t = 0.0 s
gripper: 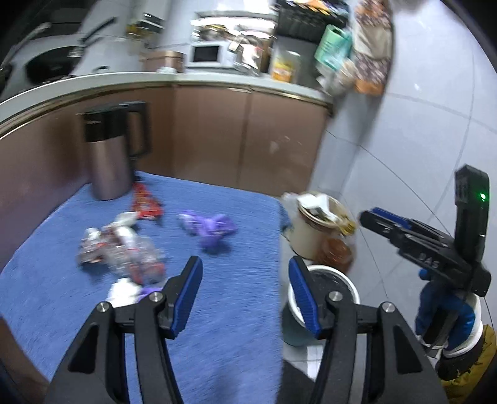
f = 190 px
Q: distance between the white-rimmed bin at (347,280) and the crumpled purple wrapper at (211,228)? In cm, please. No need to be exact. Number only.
51
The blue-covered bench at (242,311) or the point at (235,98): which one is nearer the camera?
blue-covered bench at (242,311)
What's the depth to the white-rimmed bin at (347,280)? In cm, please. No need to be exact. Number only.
55
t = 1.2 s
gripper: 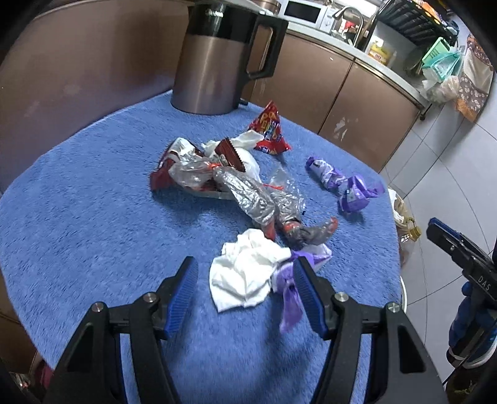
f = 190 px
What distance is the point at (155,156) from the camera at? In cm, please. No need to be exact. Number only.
24
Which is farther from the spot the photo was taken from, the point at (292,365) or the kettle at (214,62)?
kettle at (214,62)
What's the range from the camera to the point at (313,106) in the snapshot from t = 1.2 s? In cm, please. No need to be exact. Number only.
89
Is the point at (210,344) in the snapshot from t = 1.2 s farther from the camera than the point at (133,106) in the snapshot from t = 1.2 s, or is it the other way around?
point at (133,106) in the snapshot from t = 1.2 s
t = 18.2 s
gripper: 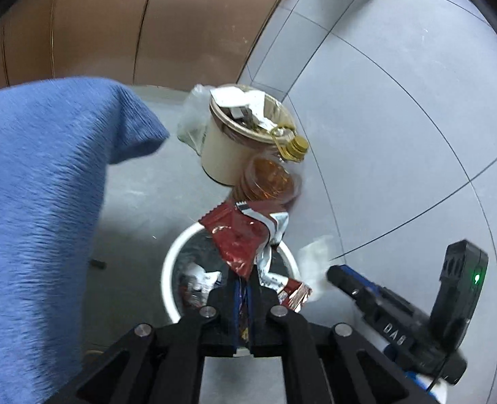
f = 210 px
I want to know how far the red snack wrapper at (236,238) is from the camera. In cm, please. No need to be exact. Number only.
11
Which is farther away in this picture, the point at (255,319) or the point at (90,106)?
point at (90,106)
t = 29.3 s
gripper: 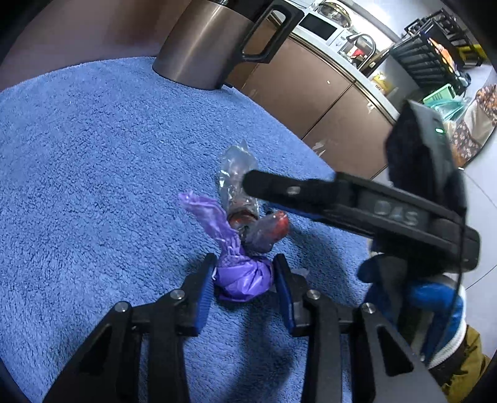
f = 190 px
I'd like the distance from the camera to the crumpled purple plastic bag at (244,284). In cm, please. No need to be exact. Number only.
10
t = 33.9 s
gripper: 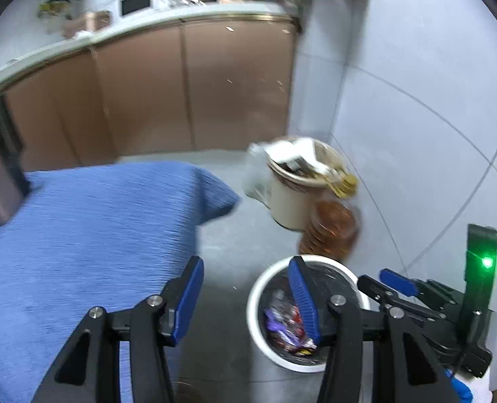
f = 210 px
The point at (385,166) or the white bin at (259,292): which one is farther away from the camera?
point at (385,166)
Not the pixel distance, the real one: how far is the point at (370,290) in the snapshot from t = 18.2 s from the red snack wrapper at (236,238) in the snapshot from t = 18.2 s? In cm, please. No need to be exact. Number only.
15
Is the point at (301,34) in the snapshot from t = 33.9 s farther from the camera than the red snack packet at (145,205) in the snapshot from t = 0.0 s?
Yes
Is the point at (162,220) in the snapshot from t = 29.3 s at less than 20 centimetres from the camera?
Yes
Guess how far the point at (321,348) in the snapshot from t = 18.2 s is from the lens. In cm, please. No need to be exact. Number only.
6
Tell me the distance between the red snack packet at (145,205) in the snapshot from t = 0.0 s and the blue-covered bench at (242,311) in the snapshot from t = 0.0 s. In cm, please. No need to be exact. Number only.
29
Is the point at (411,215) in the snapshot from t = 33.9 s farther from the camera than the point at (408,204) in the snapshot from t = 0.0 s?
No
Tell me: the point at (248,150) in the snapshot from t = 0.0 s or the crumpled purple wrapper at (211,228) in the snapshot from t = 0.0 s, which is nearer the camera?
crumpled purple wrapper at (211,228) in the snapshot from t = 0.0 s
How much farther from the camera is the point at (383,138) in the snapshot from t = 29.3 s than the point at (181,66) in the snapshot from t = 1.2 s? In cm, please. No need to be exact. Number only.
49
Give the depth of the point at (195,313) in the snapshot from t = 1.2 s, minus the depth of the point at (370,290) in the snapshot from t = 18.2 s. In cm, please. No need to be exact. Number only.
-2
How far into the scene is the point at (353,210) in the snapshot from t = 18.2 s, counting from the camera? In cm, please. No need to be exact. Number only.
39
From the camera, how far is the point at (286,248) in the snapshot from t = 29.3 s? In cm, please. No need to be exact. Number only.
17
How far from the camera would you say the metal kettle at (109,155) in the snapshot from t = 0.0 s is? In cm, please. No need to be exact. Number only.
37
